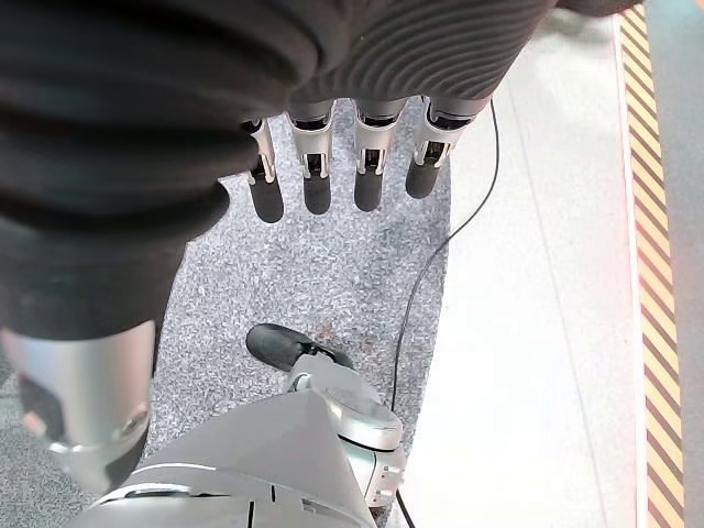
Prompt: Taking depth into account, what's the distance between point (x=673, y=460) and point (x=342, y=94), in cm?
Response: 105.8 cm

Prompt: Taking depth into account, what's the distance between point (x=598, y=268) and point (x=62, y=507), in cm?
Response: 114.5 cm

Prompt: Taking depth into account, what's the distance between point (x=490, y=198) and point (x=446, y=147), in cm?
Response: 72.5 cm

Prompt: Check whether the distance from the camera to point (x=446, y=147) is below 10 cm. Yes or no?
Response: No

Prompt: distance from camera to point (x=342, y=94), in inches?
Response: 3.8 in

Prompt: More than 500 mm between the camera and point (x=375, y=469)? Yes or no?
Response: No

